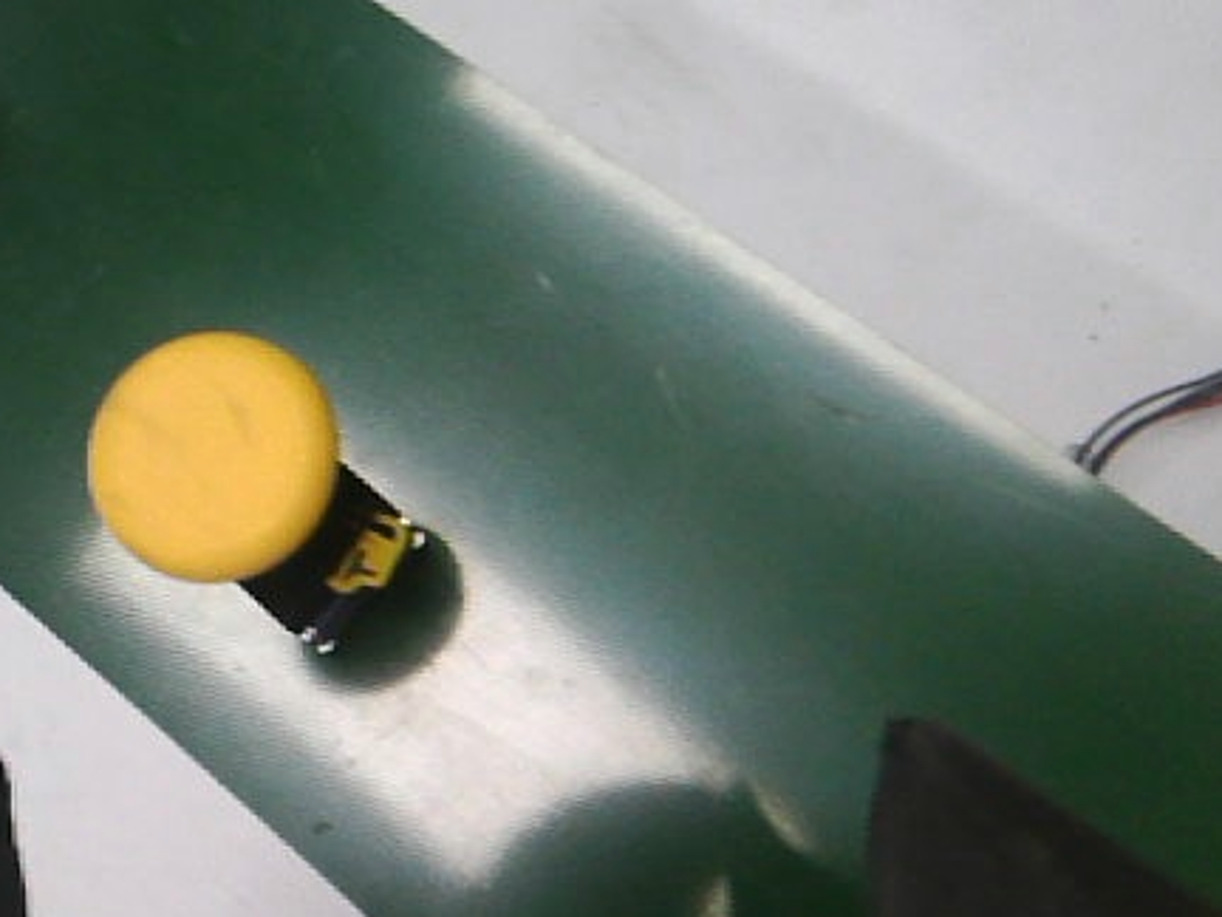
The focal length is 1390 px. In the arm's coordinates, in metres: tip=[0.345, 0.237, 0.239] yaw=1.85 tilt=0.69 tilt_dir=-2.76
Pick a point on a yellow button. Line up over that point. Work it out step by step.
Yellow button: pixel (210, 440)
Going straight down, the gripper lands at: (537, 895)
Error right in the image ~ -0.032 m
Error up in the image ~ 0.049 m
Image right, in the arm's axes = (cos(yaw), sin(yaw)) = (cos(1.85), sin(1.85)) = (-0.276, 0.961)
Image up, in the arm's axes = (-sin(yaw), cos(yaw)) = (-0.961, -0.276)
Move = error right * image right + error up * image up = -0.032 * (-0.276, 0.961) + 0.049 * (-0.961, -0.276) = (-0.038, -0.044) m
Target = tip + move = (0.345, 0.237) + (-0.038, -0.044) = (0.307, 0.193) m
Length of the move = sqrt((-0.038)**2 + (-0.044)**2) = 0.058 m
Already lined up (within 0.02 m)? 0.058 >= 0.02, so no
